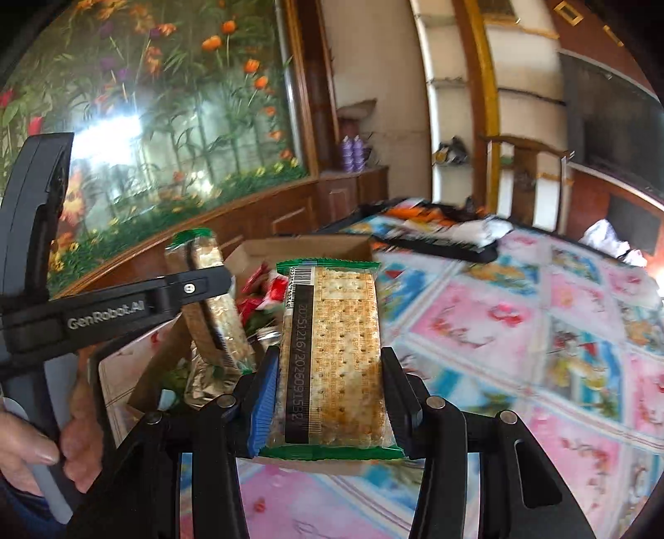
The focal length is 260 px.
Q: How far is point [533, 375] from where the picture was taken in millimetres?
A: The depth of point [533, 375] is 170 millimeters.
Q: Estimate depth: the worktop near [477, 331]. (in millimetres)
A: Looking through the camera, the worktop near [477, 331] is about 233 millimeters away.
Q: Is point [264, 486] or point [257, 216] the nearer one?
A: Comparing point [264, 486] with point [257, 216], the nearer to the camera is point [264, 486].
Q: Taking 200 millimeters as the threshold, is point [355, 348] beyond it from the camera?
A: No.
